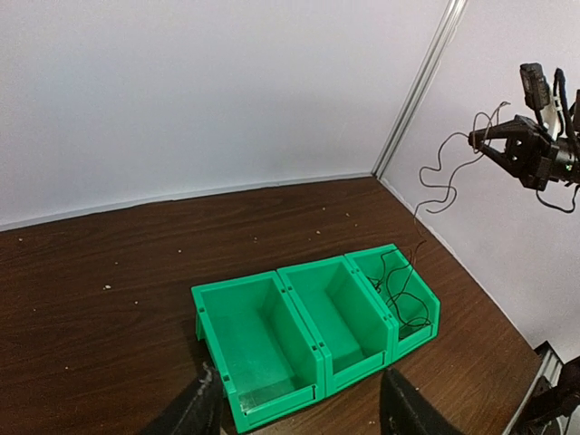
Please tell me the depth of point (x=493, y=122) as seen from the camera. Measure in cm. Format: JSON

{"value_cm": 60.9}

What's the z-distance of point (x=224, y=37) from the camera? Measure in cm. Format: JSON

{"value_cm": 43.8}

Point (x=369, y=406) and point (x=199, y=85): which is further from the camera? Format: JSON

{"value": "point (x=199, y=85)"}

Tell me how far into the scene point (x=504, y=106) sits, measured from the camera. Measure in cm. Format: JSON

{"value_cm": 57.6}

